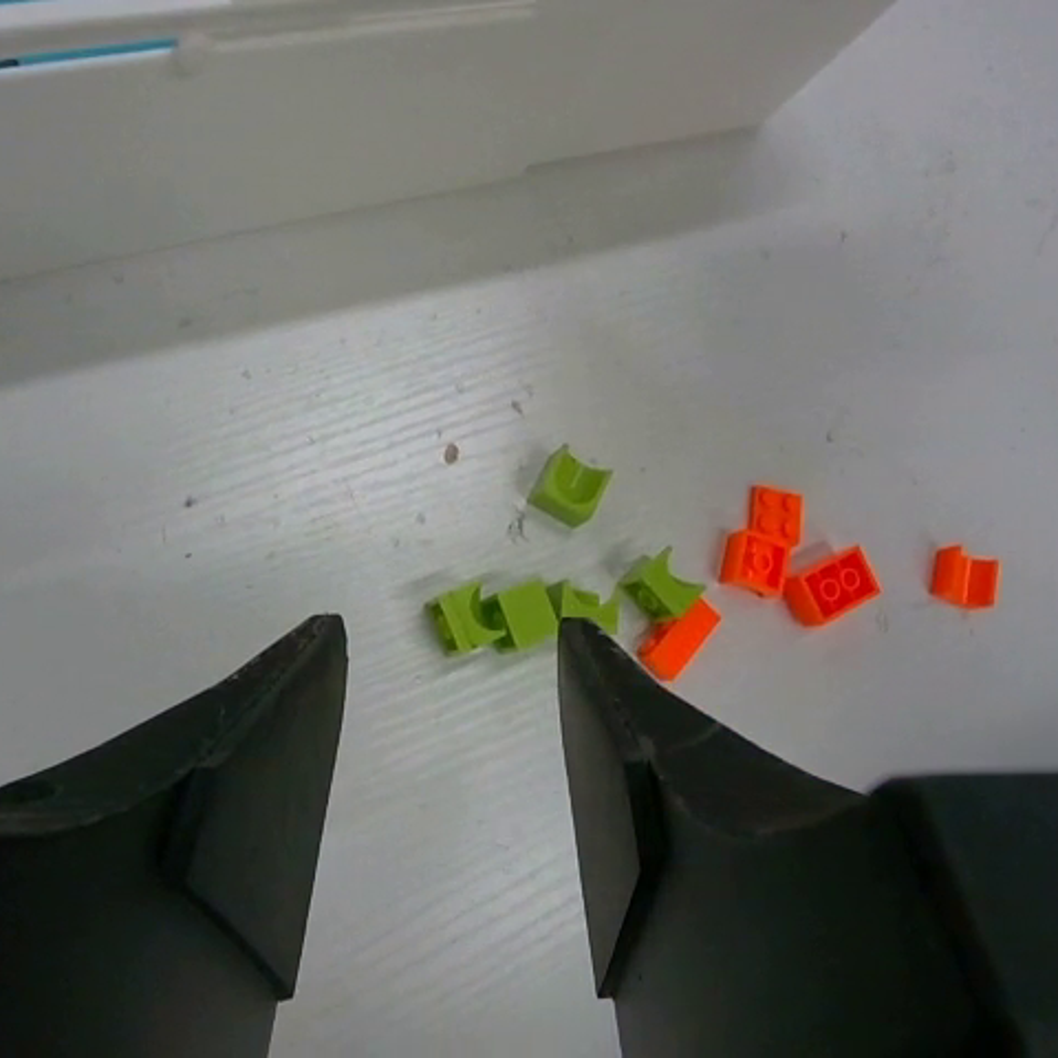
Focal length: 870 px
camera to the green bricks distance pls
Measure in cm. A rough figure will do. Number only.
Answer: 22
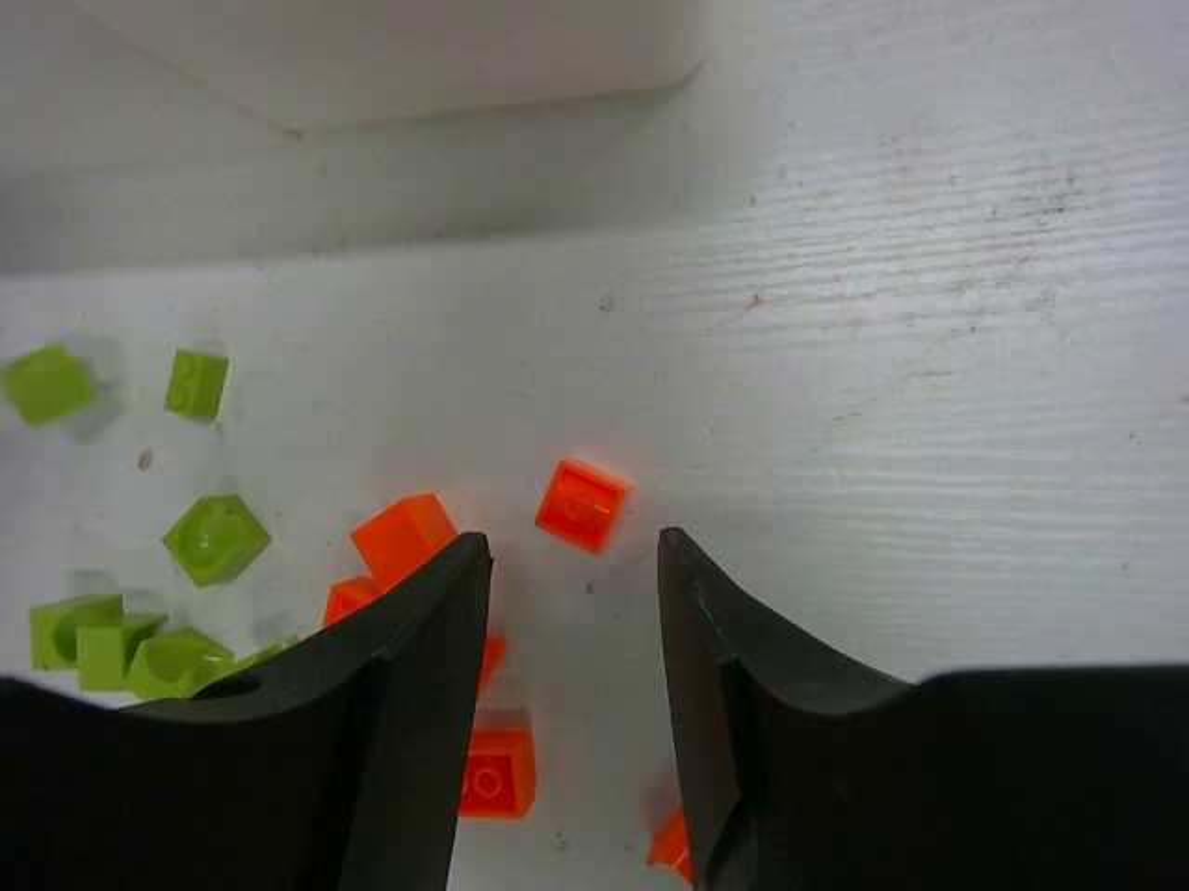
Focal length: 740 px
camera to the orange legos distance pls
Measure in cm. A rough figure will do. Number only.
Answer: 16
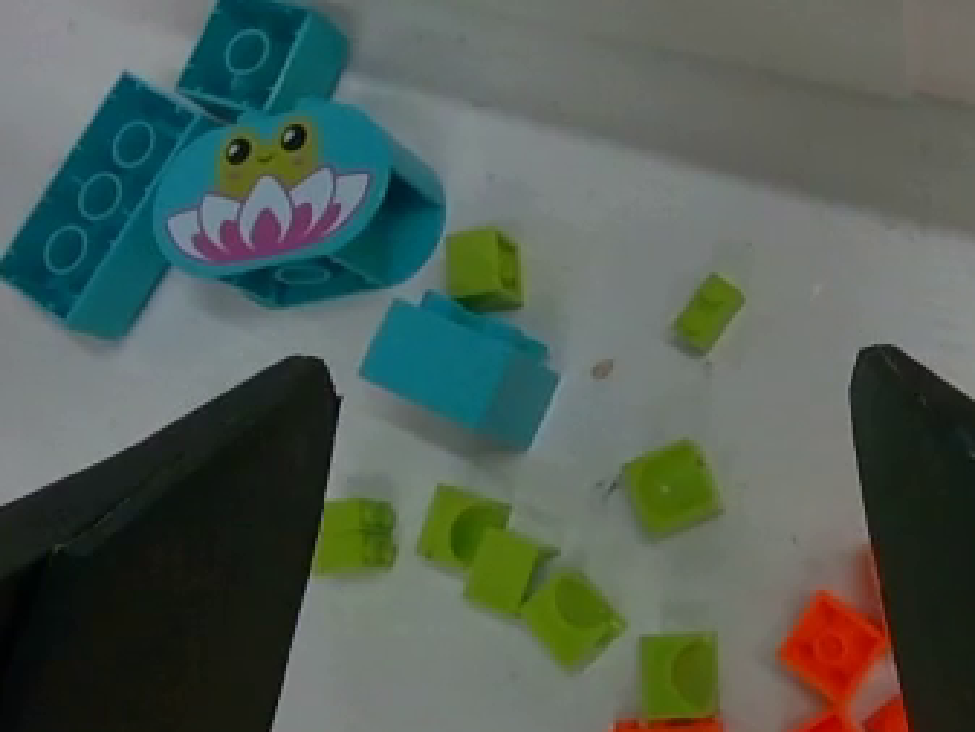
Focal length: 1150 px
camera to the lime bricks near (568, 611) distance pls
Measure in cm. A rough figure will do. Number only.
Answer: 23
